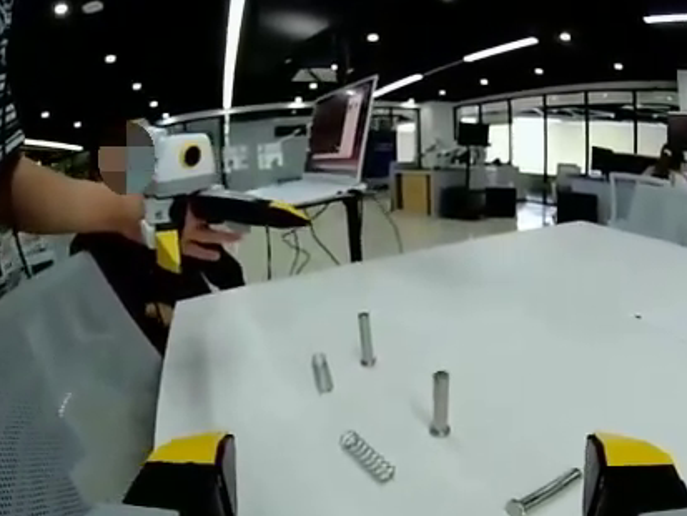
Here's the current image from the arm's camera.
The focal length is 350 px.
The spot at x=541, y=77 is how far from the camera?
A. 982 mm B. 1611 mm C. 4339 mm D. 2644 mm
C. 4339 mm
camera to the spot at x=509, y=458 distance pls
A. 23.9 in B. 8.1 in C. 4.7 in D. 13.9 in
B. 8.1 in
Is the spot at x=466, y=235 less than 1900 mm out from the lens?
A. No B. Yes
A. No
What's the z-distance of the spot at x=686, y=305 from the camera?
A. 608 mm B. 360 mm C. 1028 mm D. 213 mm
B. 360 mm
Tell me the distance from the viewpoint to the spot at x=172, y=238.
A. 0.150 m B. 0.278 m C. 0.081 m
B. 0.278 m
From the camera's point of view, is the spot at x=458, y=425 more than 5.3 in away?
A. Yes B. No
A. Yes
